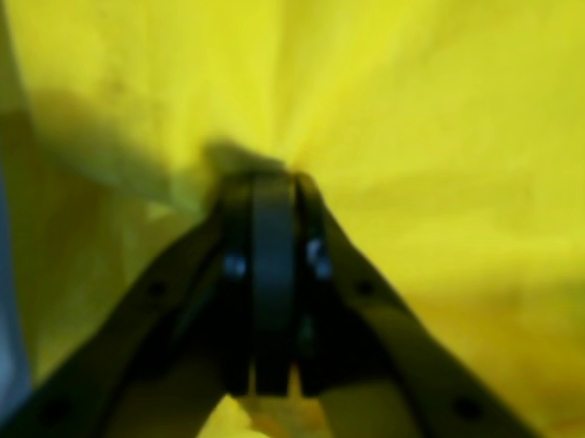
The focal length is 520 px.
Q: Can you tell how far point (348, 175) is from the camera? (in inches) Round it.
A: Roughly 5 inches from the viewpoint.
Q: What's the camera depth reading for point (204, 85)? (in inches) Round it.
A: It's about 5 inches away.
Q: Let me know the depth of point (435, 8). (in inches) Round it.
A: 5 inches.
Q: Tell me how far into the scene point (416, 135) sits, measured from the camera. (in inches) Round it.
A: Its depth is about 5 inches.
